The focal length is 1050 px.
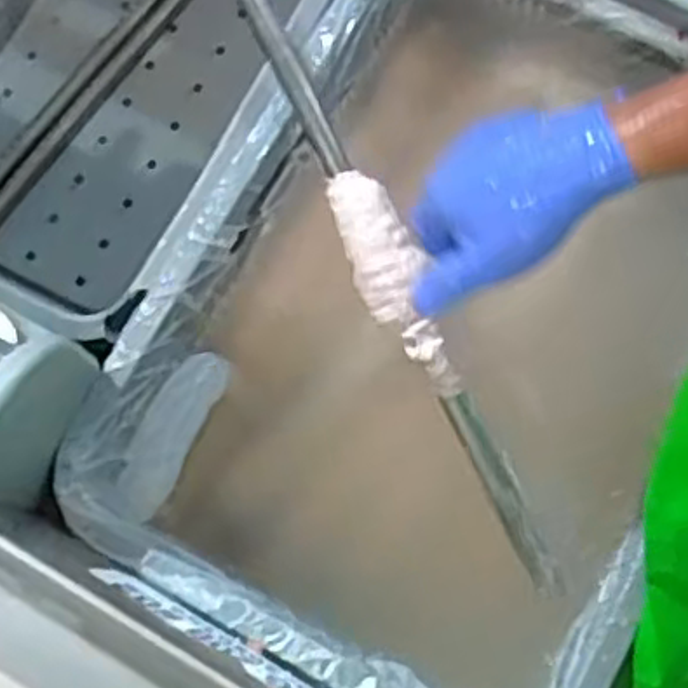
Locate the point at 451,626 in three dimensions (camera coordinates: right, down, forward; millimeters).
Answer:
(82, 213, 800)

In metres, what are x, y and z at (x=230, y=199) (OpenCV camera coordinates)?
(-0.076, -0.098, 0.707)

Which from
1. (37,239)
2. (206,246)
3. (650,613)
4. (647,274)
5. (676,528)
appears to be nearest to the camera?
(676,528)

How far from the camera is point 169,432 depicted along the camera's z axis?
2.466ft

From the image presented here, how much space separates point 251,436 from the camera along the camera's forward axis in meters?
0.79

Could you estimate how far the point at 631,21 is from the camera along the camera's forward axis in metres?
0.78

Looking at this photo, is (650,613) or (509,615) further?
(509,615)

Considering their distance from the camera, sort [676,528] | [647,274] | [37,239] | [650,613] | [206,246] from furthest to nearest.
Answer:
[37,239] → [647,274] → [206,246] → [650,613] → [676,528]

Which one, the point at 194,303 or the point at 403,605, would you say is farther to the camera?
the point at 403,605

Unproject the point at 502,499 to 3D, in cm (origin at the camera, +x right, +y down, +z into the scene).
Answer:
(11.0, 10.8, 73.0)

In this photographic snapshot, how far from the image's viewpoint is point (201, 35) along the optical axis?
1.03 metres

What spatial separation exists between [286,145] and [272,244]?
101 millimetres

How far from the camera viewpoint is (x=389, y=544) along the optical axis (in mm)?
809

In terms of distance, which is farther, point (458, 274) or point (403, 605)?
point (403, 605)

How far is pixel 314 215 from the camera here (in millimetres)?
794

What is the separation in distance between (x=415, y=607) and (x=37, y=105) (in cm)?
59.8

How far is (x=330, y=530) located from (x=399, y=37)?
39.1 centimetres

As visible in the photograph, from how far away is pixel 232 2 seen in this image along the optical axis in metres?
1.03

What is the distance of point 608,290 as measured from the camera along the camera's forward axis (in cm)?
76.9

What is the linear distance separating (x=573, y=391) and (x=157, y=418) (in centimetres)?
30.5

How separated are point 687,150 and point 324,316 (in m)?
0.35

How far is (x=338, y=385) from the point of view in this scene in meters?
0.80

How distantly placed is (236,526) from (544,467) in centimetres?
23.4
